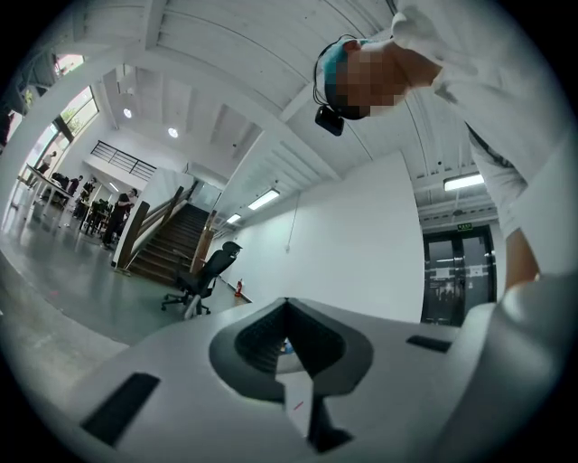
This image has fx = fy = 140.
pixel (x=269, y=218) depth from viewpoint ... 3.5 m.
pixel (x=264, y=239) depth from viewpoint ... 3.3 m.
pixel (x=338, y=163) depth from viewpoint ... 1.9 m.
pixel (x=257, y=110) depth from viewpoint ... 1.2 m.
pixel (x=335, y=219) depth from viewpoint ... 1.8 m.
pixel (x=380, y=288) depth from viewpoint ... 1.1 m.
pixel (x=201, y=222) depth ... 4.1 m.
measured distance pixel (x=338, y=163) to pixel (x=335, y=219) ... 0.9 m.
